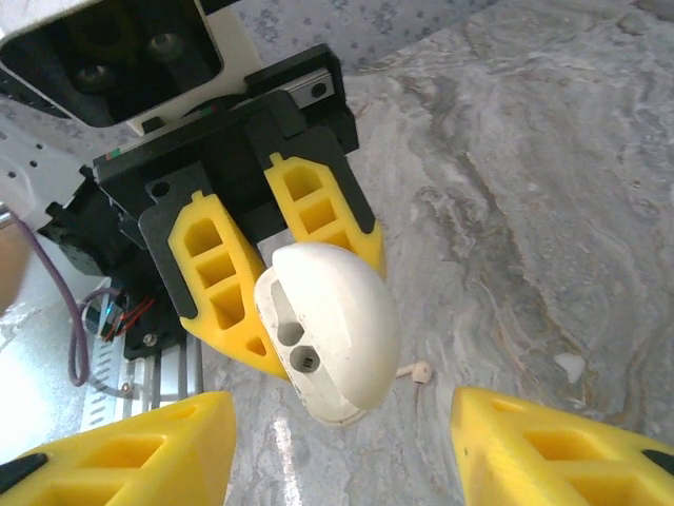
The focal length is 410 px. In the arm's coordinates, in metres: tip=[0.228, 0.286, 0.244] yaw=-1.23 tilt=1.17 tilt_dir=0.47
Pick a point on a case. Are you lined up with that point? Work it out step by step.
Case: pixel (337, 327)
Where the gripper would land if it went straight down: (343, 409)
Gap right in the image ~ 0.003 m
Gap up in the image ~ 0.013 m
Image right, in the arm's axes = (cos(yaw), sin(yaw)) = (cos(-1.23), sin(-1.23)) = (0.334, -0.942)
Image up, in the arm's axes = (-sin(yaw), cos(yaw)) = (0.942, 0.334)
Move = gap right * image right + gap up * image up = 0.003 * (0.334, -0.942) + 0.013 * (0.942, 0.334) = (0.013, 0.002) m
New position = tip + move = (0.228, 0.286) + (0.013, 0.002) = (0.241, 0.288) m
Distance to move = sqrt(0.013**2 + 0.002**2) = 0.013 m
Lined up (within 0.02 m)? 0.013 < 0.02, so yes
